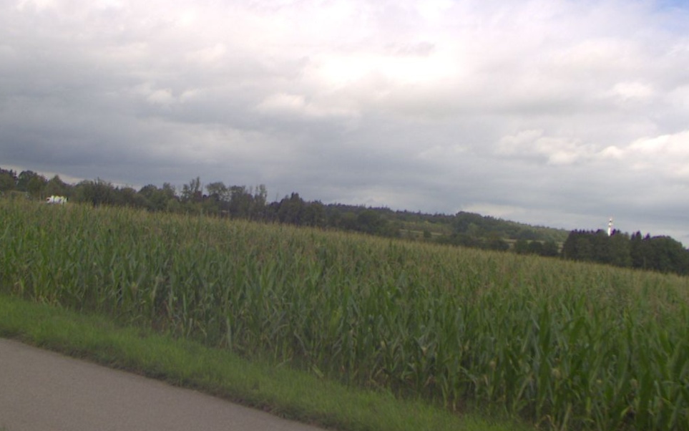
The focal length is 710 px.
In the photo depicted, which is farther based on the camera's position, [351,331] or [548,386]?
[351,331]

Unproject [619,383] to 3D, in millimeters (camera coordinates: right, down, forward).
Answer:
(3357, 2012, 9367)

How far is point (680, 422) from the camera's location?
7.84 metres

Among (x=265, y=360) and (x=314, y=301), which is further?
(x=314, y=301)

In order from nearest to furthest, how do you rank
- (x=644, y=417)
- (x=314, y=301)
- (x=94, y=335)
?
(x=644, y=417), (x=94, y=335), (x=314, y=301)

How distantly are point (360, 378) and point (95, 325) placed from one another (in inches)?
147

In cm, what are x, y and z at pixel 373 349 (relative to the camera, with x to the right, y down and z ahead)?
(34, 162, 903)

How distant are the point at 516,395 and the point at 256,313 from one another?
134 inches

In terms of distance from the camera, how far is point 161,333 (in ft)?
34.5

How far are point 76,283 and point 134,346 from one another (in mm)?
3007

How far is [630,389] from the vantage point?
7879 millimetres

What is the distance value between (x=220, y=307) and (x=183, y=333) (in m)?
1.59

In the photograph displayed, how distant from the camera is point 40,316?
32.1 ft

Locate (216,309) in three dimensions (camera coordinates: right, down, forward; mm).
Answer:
(-2135, 1503, 11552)

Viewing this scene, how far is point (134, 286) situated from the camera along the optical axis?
1245 cm

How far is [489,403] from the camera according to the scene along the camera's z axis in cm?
990

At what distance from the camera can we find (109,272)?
41.7ft

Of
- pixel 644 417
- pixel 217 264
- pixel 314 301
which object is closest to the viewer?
pixel 644 417

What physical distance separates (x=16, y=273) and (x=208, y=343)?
4.90 m

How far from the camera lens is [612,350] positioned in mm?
9429

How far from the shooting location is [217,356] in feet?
29.3

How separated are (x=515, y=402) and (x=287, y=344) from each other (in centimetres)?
294

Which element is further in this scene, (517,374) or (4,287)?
(4,287)
